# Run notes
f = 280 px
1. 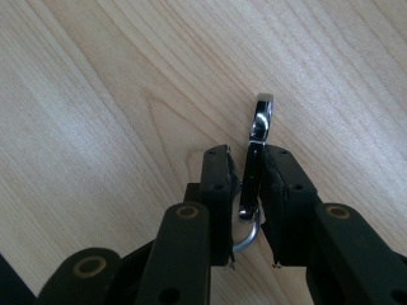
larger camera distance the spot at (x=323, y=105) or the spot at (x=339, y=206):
spot at (x=323, y=105)
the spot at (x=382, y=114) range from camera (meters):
0.105
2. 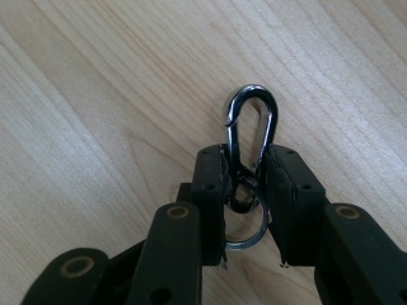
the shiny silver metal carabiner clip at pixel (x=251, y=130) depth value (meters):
0.106
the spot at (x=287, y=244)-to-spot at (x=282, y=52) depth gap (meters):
0.034
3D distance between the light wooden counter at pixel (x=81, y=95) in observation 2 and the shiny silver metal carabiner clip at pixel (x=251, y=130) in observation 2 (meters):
0.073
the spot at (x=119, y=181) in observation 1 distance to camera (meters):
0.122
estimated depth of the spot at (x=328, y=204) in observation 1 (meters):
0.070
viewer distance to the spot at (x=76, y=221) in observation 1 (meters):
0.126
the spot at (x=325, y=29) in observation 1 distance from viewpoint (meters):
0.105
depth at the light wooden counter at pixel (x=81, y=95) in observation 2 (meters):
0.120
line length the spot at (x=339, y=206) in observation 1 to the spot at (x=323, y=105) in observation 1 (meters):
0.052
